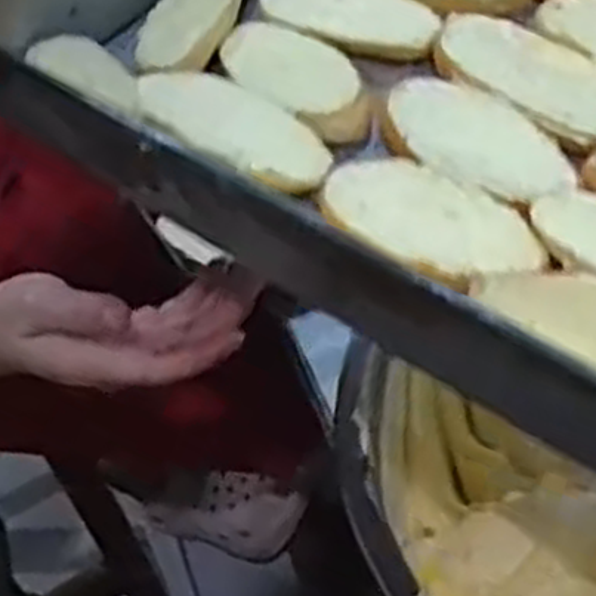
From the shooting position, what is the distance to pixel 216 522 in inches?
50.68

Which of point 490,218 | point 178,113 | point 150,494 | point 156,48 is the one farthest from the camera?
point 150,494

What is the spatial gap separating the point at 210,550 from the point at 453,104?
1.004 meters

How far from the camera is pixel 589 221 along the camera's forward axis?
0.395m

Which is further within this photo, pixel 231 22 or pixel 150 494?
pixel 150 494

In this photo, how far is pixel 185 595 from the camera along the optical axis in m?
1.355

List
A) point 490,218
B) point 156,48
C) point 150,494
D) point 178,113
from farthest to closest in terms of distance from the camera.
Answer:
point 150,494 → point 156,48 → point 178,113 → point 490,218

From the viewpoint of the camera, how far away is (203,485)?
127.2 cm

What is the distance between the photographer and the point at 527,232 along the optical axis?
1.308 ft

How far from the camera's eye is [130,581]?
1.247 metres

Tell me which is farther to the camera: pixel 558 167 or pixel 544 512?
pixel 544 512

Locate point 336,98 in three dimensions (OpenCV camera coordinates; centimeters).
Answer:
(1.6, -8.3, 46.5)

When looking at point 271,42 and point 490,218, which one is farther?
point 271,42

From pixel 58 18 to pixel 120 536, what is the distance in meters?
0.804

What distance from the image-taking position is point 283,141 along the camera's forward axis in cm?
44.7

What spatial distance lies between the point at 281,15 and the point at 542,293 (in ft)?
0.671

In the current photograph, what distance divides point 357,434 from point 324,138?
0.162 m

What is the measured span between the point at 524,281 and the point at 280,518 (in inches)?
36.44

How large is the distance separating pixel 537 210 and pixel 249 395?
58.1cm

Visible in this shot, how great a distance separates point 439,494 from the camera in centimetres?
64.8

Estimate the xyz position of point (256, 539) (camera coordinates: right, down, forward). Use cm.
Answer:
(-4.5, 26.4, 127.4)

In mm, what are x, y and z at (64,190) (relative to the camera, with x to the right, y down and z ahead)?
(-193, -90, 938)

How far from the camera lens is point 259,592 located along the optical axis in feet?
4.401
